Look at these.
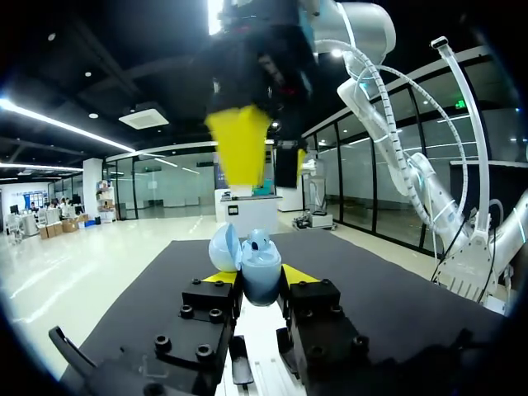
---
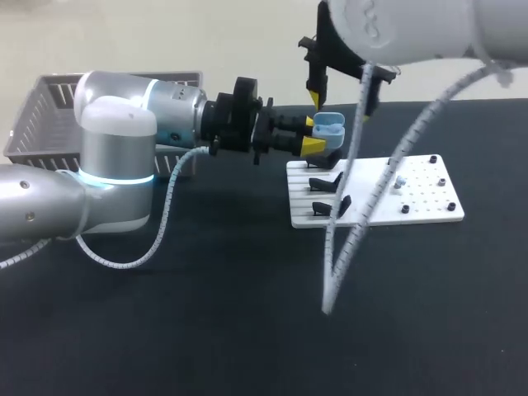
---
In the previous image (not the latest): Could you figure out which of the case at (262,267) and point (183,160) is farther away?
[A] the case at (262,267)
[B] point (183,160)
B
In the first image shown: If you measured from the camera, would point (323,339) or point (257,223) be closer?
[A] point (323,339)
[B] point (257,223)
A
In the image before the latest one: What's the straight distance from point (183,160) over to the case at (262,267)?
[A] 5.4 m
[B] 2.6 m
A
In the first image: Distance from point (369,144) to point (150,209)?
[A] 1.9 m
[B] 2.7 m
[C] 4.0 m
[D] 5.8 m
D
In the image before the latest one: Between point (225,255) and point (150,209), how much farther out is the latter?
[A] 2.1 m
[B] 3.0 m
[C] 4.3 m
C
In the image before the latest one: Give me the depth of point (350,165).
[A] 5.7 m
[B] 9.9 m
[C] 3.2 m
C
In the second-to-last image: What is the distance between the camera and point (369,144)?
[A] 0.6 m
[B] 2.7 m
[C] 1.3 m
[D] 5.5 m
B
